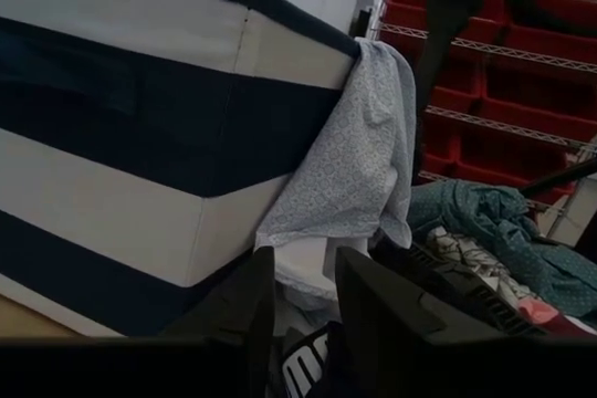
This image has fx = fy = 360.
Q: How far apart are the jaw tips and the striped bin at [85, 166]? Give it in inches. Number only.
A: 6.2
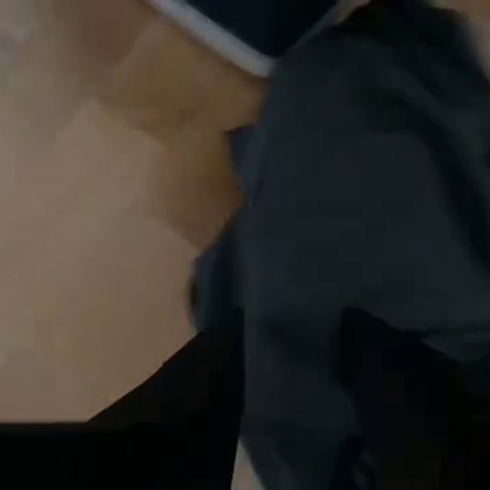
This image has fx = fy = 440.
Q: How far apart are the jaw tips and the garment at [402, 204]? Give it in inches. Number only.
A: 3.1
